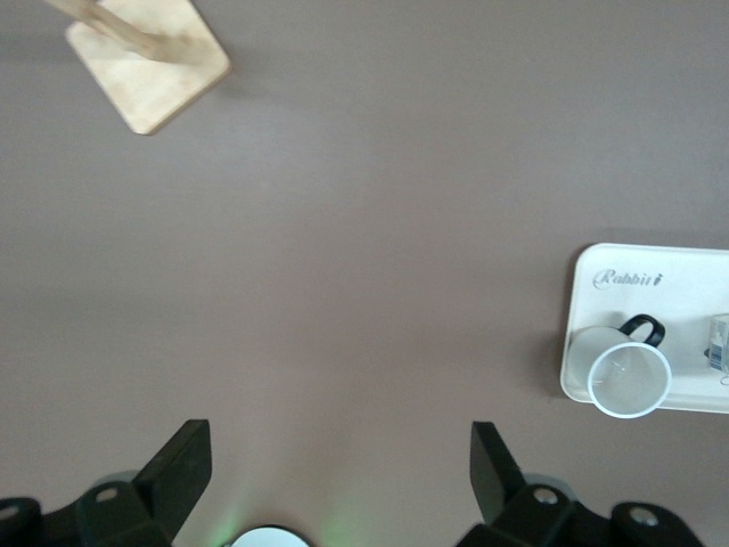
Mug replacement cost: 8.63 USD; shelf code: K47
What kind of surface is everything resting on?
Everything rests on a plain, smooth grey surface.
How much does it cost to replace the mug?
8.63 USD
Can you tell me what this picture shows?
A grey surface seen from above, with a white mug and a clear object on a white tray at the right, a wooden stand at the upper left, and black gripper fingers along the bottom edge.
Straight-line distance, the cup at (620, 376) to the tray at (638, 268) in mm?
151
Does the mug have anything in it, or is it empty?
The mug looks empty.
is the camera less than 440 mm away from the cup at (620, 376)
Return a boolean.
false
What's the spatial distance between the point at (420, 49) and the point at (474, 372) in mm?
433
